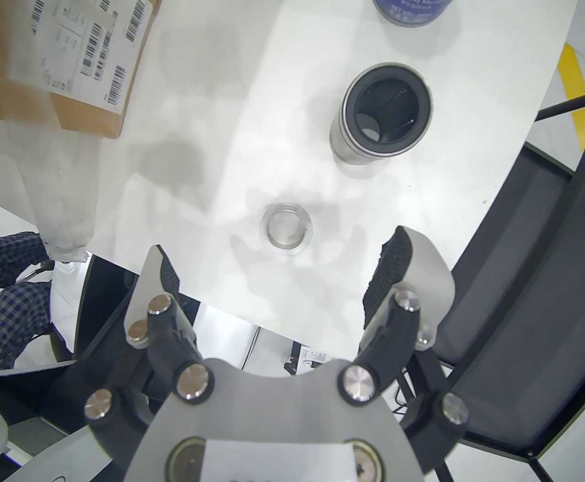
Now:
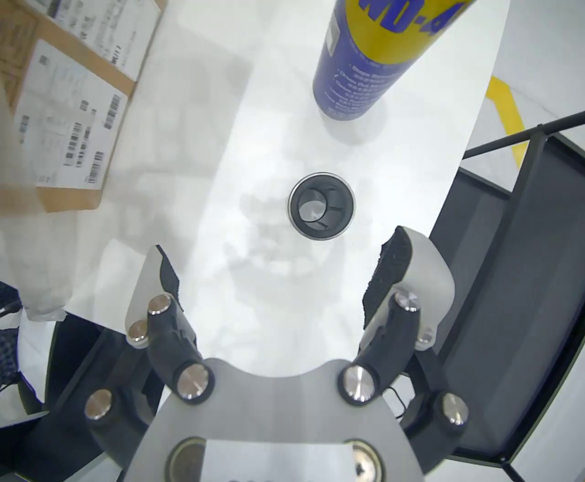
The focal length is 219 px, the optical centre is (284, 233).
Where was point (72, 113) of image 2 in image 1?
[91, 11]
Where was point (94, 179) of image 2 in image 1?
[115, 100]
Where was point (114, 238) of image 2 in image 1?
[136, 172]
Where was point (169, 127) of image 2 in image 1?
[197, 41]
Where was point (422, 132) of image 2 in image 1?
[502, 51]
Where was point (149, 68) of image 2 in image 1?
out of view
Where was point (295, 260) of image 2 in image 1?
[336, 204]
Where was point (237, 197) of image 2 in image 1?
[271, 124]
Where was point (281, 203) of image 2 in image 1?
[323, 132]
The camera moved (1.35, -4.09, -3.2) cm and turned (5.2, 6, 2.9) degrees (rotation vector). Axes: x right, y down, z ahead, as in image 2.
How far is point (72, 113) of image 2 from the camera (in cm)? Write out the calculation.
Match in image 1: (91, 11)
Lens distortion: too large to triangulate
Depth ≈ 16.1 cm
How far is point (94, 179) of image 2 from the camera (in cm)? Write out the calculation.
Match in image 1: (115, 100)
Lens distortion: too large to triangulate
Depth ≈ 21.0 cm
